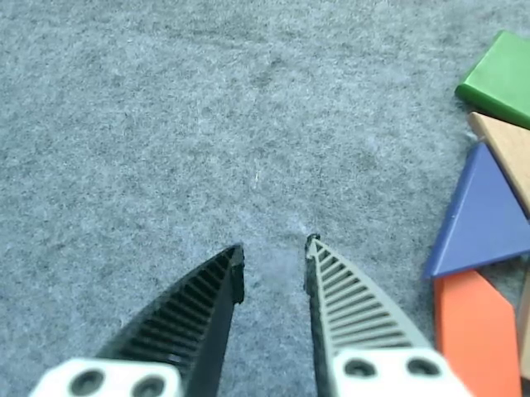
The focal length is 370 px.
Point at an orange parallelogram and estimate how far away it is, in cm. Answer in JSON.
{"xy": [475, 318], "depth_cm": 13.3}
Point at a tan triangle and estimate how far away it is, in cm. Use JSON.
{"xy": [508, 141], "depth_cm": 15.0}
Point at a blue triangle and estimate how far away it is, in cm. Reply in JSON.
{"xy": [484, 231], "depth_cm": 13.8}
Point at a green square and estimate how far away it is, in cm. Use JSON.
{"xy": [495, 86], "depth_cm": 15.8}
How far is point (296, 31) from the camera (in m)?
0.19
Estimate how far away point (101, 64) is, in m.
0.21
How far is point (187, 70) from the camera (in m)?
0.20
